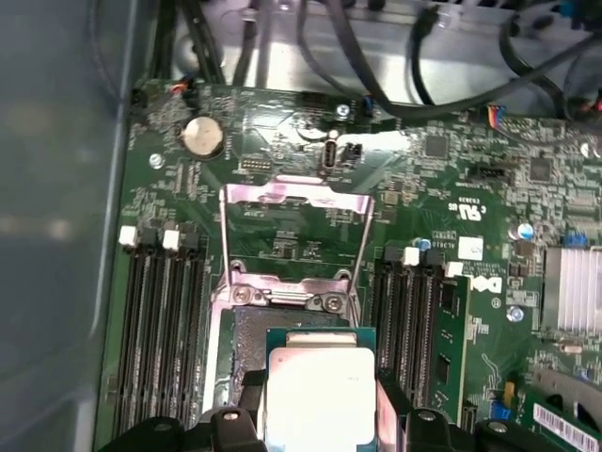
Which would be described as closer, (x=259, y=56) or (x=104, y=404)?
(x=104, y=404)

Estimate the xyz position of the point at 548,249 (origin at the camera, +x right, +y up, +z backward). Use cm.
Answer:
(13.3, -1.0, -19.6)

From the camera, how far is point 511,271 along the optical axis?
0.20 metres

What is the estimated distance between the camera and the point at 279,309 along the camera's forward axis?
18.7cm

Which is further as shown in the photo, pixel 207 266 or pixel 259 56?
pixel 259 56

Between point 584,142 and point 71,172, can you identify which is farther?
point 584,142

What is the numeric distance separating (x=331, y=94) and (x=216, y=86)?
0.200 ft

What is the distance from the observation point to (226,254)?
0.19 metres

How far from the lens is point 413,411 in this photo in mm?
110

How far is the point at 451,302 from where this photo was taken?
17.6 centimetres

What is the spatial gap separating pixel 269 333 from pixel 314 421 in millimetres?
38

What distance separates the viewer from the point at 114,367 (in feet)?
0.61

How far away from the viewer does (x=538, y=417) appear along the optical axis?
0.16 meters

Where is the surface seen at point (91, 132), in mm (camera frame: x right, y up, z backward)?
(-92, 43, -165)

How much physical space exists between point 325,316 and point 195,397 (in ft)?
0.26

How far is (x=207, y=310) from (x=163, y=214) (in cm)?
5.4

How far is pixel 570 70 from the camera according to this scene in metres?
0.20

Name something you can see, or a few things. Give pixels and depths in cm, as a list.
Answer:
- load plate [293, 236]: 19.5 cm
- cpu [319, 390]: 14.5 cm
